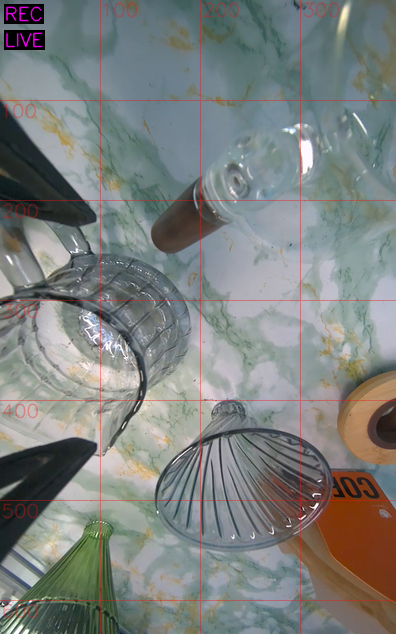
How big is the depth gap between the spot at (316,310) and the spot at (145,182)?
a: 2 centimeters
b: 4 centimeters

b: 4 centimeters

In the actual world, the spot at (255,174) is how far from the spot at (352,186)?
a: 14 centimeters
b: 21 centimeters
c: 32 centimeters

a: 14 centimeters

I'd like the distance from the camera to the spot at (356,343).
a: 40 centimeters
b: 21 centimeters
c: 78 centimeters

b: 21 centimeters

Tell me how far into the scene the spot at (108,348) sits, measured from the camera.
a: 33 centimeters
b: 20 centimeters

b: 20 centimeters

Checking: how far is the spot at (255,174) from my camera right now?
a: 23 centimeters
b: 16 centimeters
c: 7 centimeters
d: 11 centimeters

c: 7 centimeters

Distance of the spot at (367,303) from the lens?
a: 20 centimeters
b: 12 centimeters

a: 20 centimeters

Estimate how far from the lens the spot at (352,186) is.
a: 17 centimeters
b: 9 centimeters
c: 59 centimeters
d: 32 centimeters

a: 17 centimeters

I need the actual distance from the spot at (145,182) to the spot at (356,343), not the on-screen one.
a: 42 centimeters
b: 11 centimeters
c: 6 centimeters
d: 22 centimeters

d: 22 centimeters

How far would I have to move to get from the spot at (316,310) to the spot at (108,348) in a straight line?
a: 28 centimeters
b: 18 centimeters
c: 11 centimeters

b: 18 centimeters

